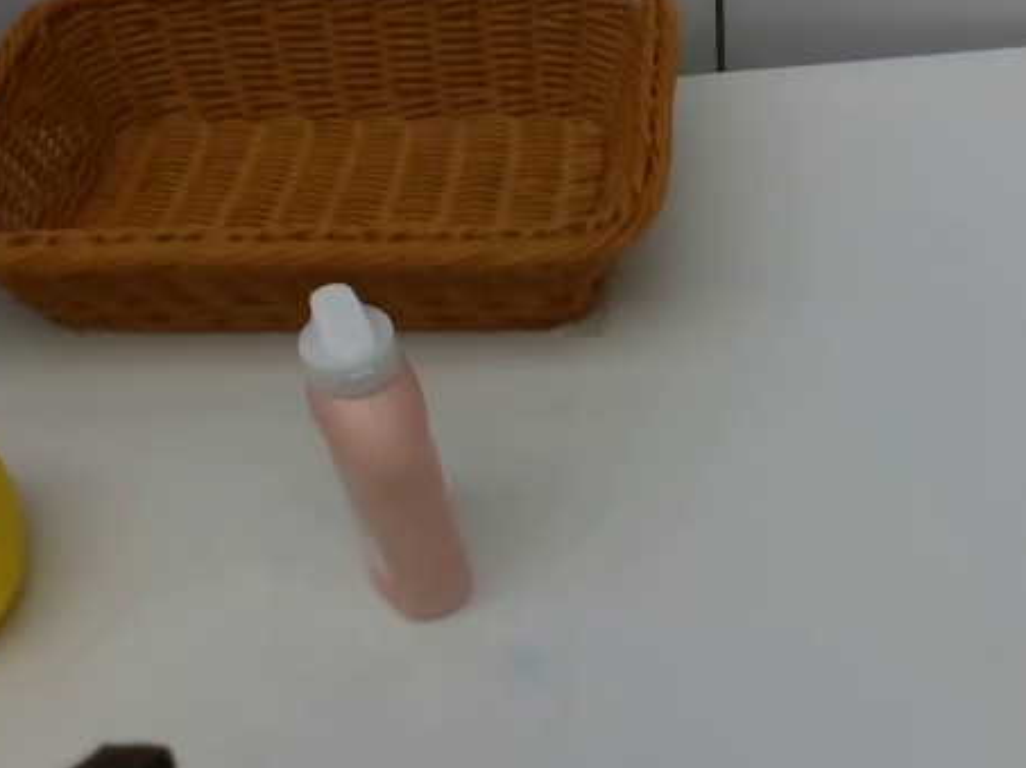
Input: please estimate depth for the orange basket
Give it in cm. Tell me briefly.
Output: Roughly 55.7 centimeters.
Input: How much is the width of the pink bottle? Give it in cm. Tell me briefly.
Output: Around 2.9 centimeters across.
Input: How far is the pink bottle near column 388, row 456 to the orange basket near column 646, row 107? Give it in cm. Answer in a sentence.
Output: That's roughly 22.5 centimeters.
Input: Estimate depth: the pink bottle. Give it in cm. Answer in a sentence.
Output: I'd estimate 40.3 centimeters.
